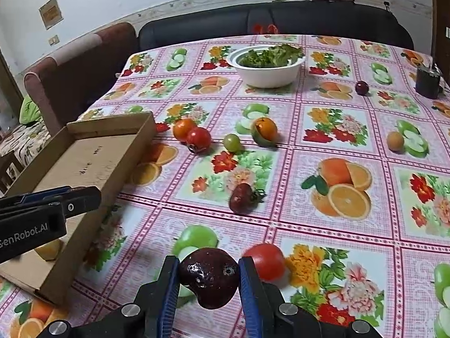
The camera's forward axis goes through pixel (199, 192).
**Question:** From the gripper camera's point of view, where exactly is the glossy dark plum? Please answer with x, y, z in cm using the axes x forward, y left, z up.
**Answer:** (10.9, -0.2, -3.6)

